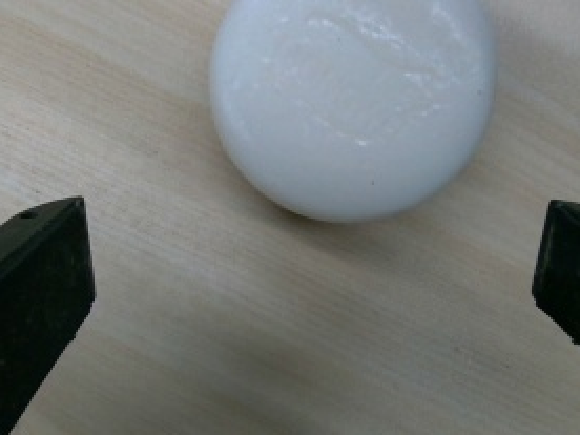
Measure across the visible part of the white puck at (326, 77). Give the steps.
True span ≈ 6.2 cm
Edge pixels: (211, 77), (492, 77)
Apparent span = 492 - 211 = 281 px
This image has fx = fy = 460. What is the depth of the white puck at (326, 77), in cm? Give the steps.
Distance = focal length × true span / apparent span = 460 × 6.2 / 281 = 10.1 cm
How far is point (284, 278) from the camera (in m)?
0.143
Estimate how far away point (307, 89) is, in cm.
9.9
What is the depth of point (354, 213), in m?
0.103
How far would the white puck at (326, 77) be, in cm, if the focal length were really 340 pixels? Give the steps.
Distance = focal length × true span / apparent span = 340 × 6.2 / 281 = 7.5 cm
